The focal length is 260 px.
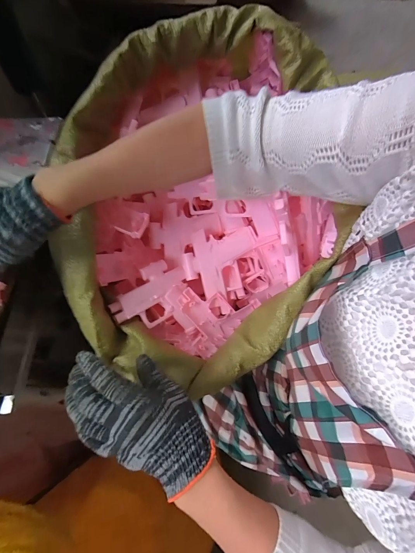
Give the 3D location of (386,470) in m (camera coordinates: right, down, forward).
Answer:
(0.140, 0.152, 0.203)

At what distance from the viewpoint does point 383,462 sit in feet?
0.675

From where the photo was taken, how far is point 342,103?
0.711ft

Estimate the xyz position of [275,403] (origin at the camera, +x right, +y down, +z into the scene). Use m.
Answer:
(0.106, 0.199, 0.402)

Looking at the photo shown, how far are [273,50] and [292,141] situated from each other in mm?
243

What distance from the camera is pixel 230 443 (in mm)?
462

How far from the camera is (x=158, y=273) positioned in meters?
0.415

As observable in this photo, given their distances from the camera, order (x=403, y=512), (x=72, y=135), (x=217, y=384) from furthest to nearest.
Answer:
(x=217, y=384) > (x=72, y=135) > (x=403, y=512)

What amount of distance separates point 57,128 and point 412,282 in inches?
19.77

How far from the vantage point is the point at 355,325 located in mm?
252

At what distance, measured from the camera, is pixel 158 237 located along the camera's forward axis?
0.444 meters

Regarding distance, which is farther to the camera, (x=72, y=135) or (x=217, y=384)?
(x=217, y=384)

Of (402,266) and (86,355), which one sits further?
(86,355)

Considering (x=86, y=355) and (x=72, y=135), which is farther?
(x=72, y=135)

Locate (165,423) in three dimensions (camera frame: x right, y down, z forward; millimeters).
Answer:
(-39, 134, 236)

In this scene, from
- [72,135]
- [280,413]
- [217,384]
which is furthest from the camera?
[280,413]

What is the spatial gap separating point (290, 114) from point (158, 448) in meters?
0.326

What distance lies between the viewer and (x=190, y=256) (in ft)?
1.422

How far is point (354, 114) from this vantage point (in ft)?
0.686

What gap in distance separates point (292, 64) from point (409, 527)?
19.57 inches

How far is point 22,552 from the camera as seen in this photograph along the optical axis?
32.0 cm

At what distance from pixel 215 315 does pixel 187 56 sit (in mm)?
381

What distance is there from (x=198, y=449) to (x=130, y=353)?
154 millimetres
